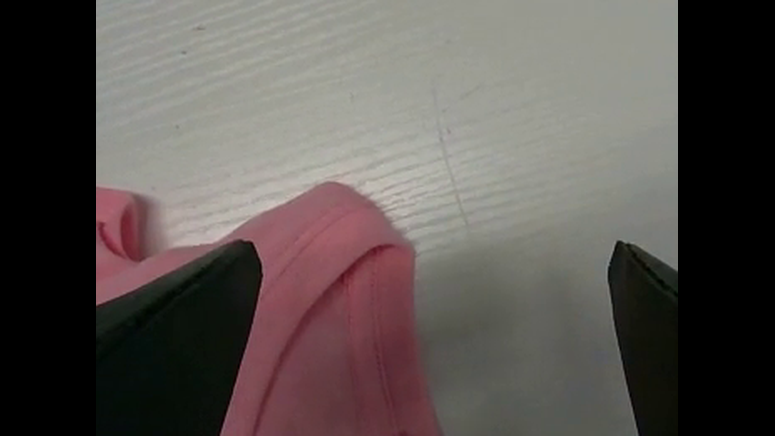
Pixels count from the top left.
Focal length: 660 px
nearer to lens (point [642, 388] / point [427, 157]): point [642, 388]
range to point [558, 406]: 0.219 m
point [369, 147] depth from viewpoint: 0.228 m
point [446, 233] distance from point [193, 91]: 0.100 m
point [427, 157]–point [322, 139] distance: 0.037 m
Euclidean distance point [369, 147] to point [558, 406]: 0.109 m
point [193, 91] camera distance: 0.232 m
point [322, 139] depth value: 0.229 m
